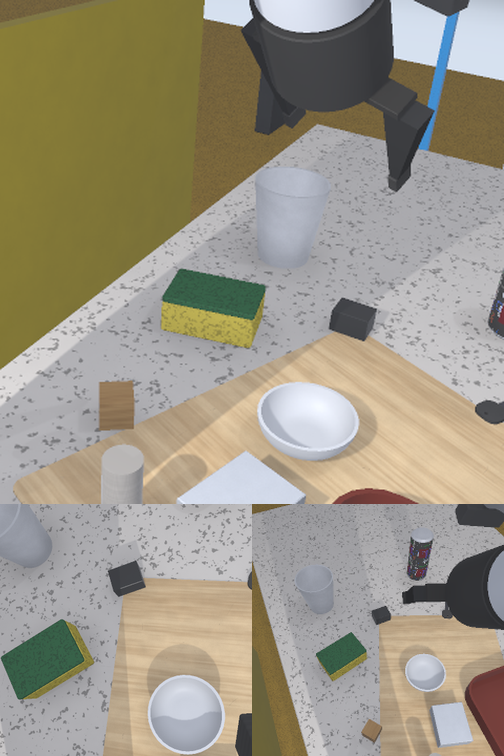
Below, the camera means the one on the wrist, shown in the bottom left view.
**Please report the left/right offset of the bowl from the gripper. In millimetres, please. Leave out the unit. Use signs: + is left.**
-63

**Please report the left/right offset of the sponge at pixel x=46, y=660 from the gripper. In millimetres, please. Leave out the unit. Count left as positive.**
101

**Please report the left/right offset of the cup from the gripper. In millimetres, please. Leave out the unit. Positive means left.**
138

